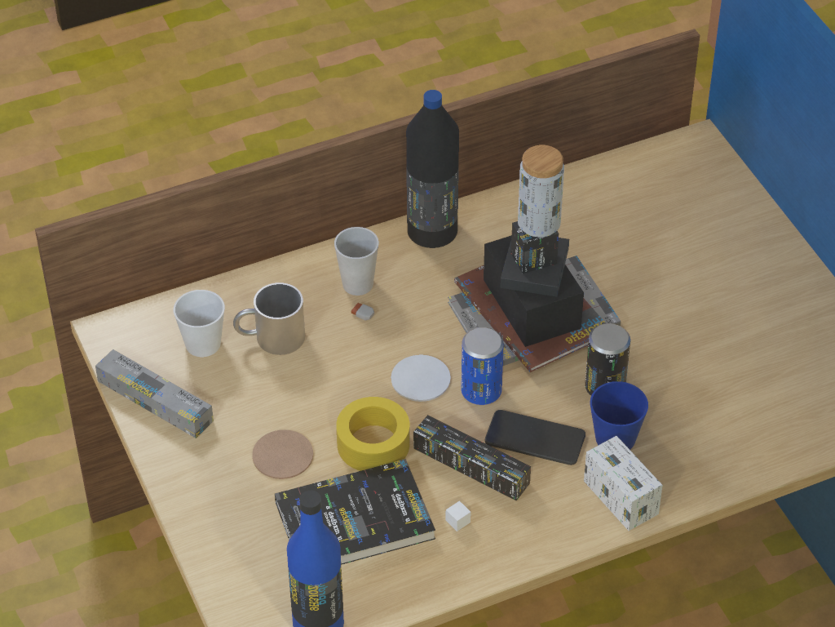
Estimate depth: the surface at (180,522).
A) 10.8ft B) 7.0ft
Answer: A)
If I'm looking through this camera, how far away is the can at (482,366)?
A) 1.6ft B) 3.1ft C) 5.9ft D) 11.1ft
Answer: D)
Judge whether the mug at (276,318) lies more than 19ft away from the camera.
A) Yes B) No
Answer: B)
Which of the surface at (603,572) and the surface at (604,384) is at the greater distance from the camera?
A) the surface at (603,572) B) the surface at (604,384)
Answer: A)
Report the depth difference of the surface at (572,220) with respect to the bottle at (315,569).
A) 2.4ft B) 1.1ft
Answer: A)
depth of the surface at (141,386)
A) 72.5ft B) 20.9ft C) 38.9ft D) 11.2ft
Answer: D)
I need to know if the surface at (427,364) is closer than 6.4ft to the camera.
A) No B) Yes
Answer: A)
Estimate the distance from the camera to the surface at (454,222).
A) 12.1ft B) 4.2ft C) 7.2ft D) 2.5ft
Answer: A)
